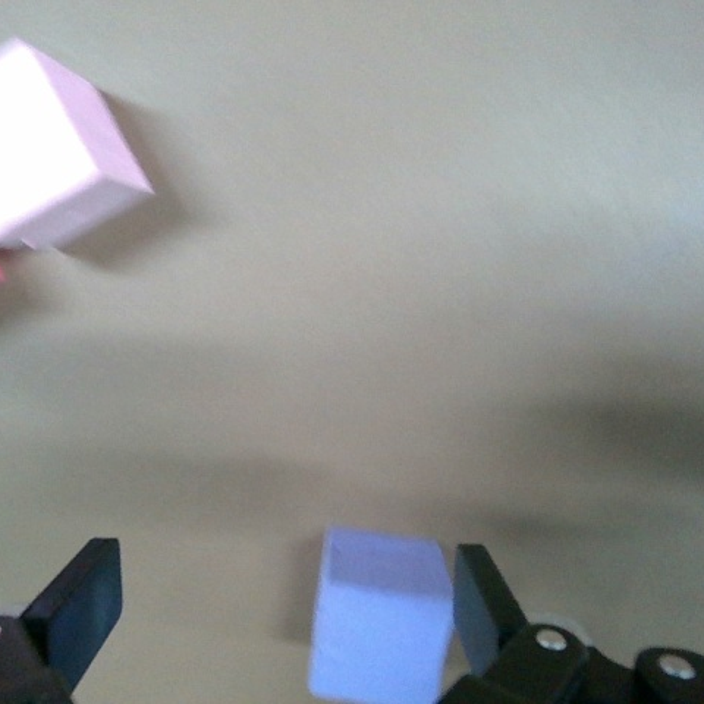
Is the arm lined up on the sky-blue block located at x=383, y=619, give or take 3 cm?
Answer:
No
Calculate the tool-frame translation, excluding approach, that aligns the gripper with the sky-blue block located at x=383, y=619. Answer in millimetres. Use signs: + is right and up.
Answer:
[36, -60]
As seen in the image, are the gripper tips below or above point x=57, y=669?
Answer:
Above
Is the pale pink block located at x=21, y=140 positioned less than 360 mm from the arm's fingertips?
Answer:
Yes
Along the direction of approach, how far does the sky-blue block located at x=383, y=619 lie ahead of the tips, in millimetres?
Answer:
80
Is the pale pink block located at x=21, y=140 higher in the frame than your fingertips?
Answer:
Yes
